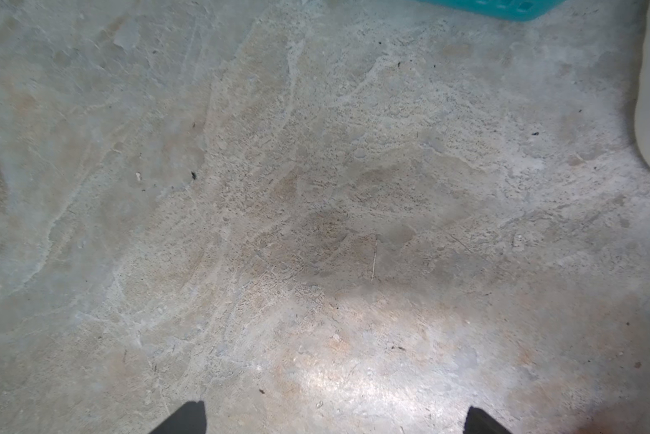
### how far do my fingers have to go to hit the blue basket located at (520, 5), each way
right: 0.093 m, up: 0.129 m, forward: 0.118 m

